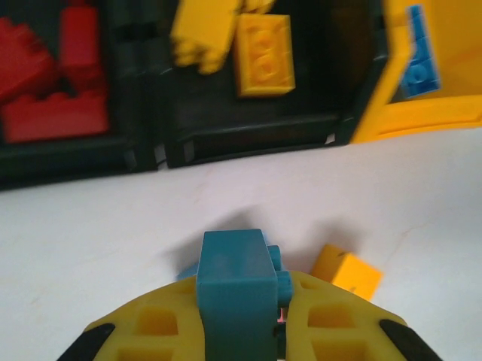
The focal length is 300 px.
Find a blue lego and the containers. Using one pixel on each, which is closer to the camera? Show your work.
Blue lego: pixel (232, 271), depth ≈ 6.9 cm
Containers: pixel (248, 142), depth ≈ 17.4 cm
Depths: 6.9 < 17.4
Answer: blue lego
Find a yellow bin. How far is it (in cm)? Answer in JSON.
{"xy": [425, 121], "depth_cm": 20.1}
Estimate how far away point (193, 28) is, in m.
0.17
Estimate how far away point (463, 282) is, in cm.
25.2
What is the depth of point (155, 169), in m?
0.17
